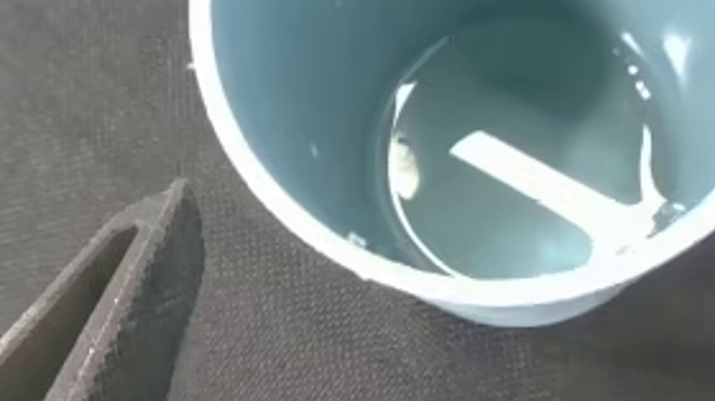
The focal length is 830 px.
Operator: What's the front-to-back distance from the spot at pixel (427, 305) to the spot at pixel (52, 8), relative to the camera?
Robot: about 0.035 meters
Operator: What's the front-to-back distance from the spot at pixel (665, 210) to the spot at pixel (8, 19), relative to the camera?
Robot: about 0.059 meters
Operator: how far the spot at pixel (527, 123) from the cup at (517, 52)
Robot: about 0.016 meters
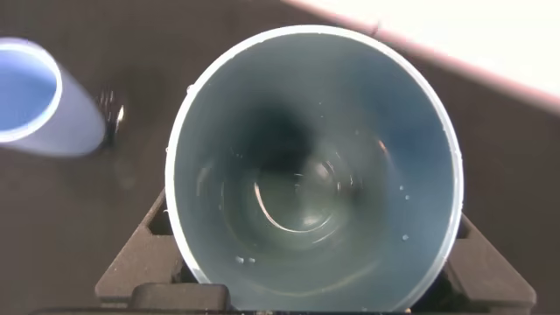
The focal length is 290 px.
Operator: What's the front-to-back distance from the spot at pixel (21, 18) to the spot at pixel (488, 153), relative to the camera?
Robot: about 0.054 meters
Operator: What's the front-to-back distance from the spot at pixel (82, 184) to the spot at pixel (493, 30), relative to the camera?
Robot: about 0.127 meters
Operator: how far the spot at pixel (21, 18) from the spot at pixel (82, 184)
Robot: about 0.210 meters
